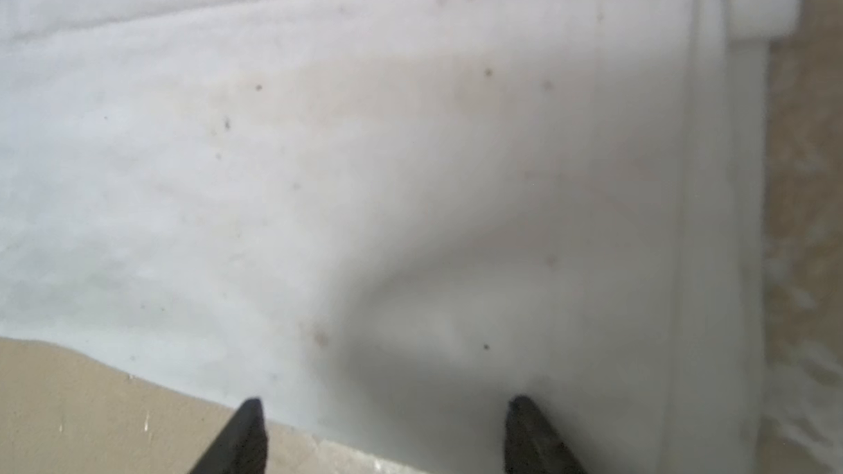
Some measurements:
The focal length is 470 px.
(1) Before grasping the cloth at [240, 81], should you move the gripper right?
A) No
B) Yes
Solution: A
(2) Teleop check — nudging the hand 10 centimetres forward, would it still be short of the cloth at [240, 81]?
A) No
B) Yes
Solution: A
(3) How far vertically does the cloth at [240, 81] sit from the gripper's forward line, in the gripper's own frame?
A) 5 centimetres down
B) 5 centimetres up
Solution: B
